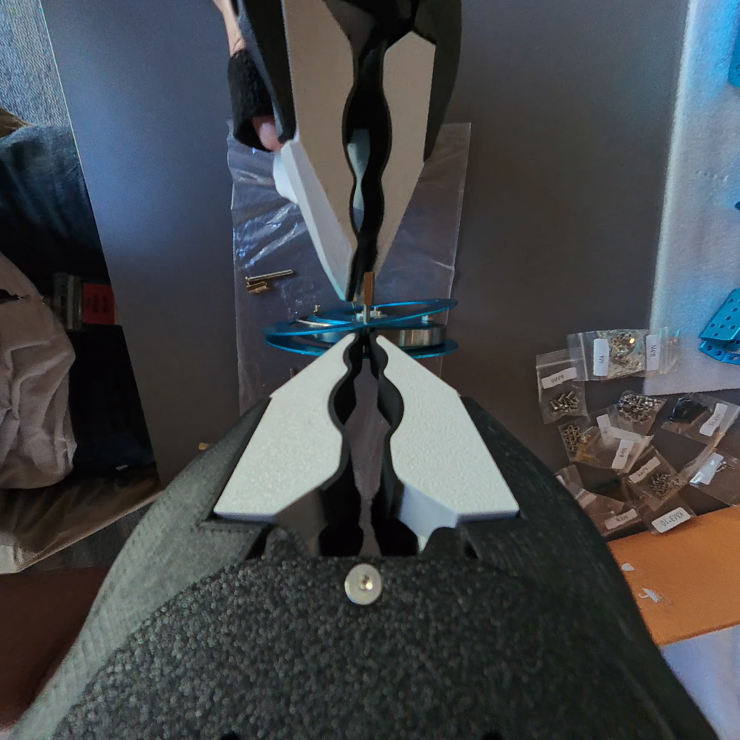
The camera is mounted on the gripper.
The camera is separated from the spot at pixel column 364, row 24 by 12.5 centimetres.
The vector from the spot at pixel column 364, row 24 to the spot at pixel column 737, row 84 has a length of 27.1 centimetres.
The spot at pixel column 539, row 355 appears at a camera distance of 26.4 centimetres.
In this image, the depth of the spot at pixel column 737, row 84 is roughly 21.0 centimetres.
